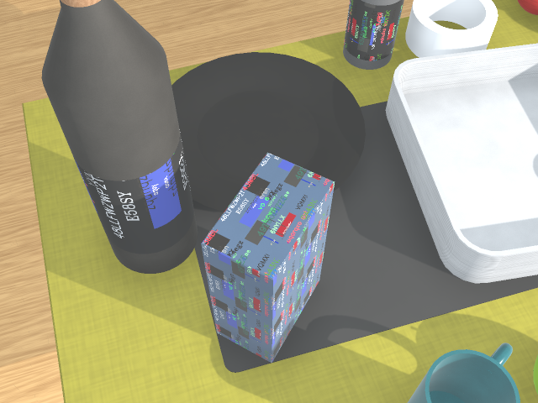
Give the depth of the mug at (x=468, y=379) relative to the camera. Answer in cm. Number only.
49.4

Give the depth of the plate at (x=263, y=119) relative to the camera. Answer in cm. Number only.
70.9

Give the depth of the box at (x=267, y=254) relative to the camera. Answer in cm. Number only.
42.4

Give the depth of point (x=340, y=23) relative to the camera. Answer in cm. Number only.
219.9

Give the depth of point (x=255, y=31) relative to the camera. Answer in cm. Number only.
217.5

